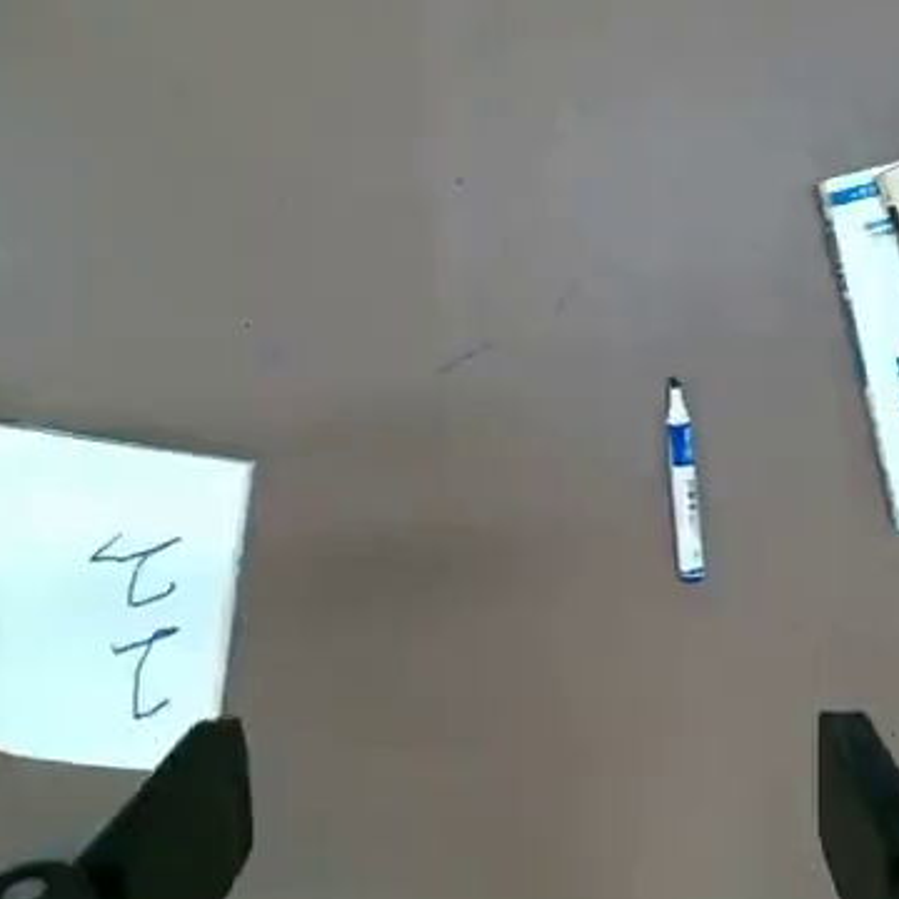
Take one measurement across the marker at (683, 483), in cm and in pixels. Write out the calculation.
Physical span ~ 13.7 cm
Edges: (676, 378), (691, 582)
Apparent span = sqrt((691 - 676)**2 + (582 - 378)**2) = 205 px
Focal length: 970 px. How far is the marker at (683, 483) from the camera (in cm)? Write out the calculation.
Distance = focal length * physical span / apparent span = 970 * 13.7 / 205 = 64.8 cm
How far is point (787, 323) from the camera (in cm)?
63.5
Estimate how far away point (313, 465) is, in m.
0.63
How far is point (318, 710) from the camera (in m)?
0.64
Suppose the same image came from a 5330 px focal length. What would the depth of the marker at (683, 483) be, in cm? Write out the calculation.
Distance = focal length * physical span / apparent span = 5330 * 13.7 / 205 = 356.2 cm
